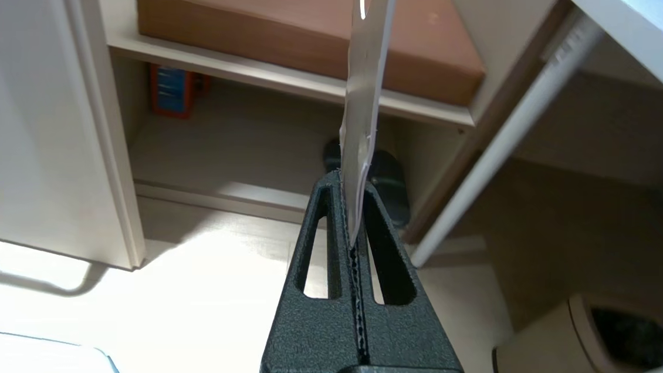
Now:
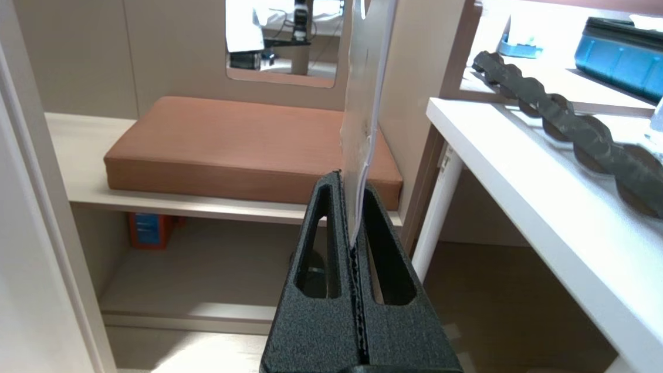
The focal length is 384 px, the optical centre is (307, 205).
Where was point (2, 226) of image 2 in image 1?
[24, 56]
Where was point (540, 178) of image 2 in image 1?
out of view
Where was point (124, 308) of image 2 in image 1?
[148, 177]
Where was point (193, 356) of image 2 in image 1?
[220, 236]
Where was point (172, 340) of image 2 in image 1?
[198, 217]
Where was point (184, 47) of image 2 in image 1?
out of view
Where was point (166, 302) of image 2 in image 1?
[192, 177]
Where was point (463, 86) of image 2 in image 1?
out of view
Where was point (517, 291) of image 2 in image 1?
[545, 211]
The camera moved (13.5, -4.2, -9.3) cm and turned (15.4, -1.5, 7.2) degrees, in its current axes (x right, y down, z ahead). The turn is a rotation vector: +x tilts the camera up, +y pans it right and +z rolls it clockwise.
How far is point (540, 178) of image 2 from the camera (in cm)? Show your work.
In image 1: out of view, so can't triangulate
Depth ≈ 47.1 cm
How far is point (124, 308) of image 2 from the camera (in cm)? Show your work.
In image 1: (148, 177)
Lens distortion: small
Corrected for the turn = (148, 177) rotated by (-15.4, 1.5, -7.2) degrees = (160, 301)
Shift in x = 160 − 124 = 36 px
Pixels from centre = 160 − 307 = -147 px
Depth = (focal length × move right − pixels from centre × move ahead) / shift = (384 × 13.5 − (-147) × (-9.3)) / 36 = (5184 − 1367.1) / 36 = 3816.9 / 36 = 106.0 cm
